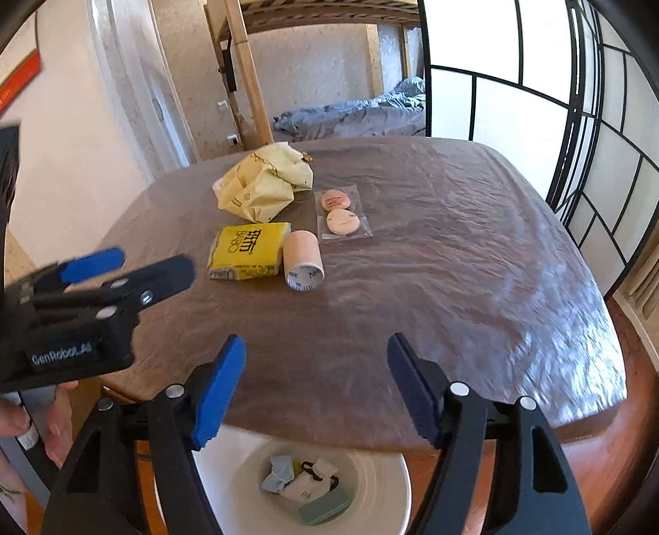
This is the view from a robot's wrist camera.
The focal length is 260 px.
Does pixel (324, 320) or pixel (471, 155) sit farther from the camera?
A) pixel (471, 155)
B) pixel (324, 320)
A

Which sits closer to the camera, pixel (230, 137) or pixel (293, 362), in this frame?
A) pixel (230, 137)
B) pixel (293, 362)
B

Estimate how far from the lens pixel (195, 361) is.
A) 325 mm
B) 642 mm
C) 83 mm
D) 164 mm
D

